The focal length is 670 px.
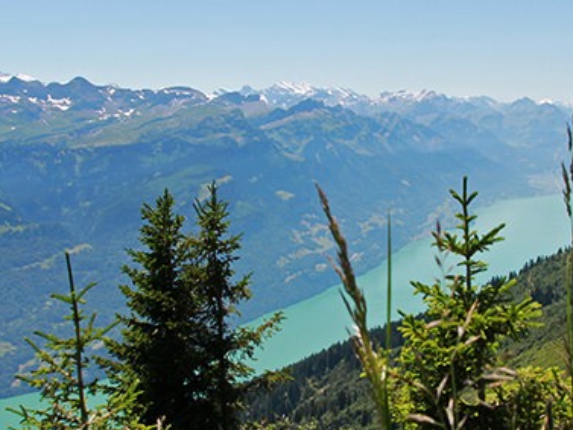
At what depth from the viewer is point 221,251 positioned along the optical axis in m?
25.2

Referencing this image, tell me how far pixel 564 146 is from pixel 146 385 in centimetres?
2339

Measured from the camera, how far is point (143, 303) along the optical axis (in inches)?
938

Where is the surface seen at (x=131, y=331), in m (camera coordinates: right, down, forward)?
(-5.21, 4.07, 23.88)

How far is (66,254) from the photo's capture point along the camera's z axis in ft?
10.4

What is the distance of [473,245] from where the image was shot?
28.7 ft

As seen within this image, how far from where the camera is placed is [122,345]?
859 inches

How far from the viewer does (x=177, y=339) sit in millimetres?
23870

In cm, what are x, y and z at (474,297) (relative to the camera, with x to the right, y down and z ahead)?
(211, 93, 731)

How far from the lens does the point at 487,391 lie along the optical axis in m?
6.69

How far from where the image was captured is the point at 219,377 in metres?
24.4

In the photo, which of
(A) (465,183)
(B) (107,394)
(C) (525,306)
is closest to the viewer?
(A) (465,183)

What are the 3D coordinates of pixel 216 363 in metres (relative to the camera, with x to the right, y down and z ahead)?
(-2.44, 5.40, 24.54)

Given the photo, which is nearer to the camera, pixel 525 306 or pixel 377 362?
pixel 377 362

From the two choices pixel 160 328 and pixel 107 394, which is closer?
pixel 107 394

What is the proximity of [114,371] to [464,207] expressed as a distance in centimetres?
1712

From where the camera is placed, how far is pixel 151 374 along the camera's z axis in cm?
2357

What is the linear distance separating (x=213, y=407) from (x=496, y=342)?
58.2 feet

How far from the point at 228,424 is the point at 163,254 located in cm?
651

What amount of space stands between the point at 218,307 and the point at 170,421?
433cm

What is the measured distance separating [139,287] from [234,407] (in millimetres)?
5558

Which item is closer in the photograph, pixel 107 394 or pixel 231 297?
pixel 107 394

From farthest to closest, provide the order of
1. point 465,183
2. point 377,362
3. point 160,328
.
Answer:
point 160,328 > point 465,183 > point 377,362
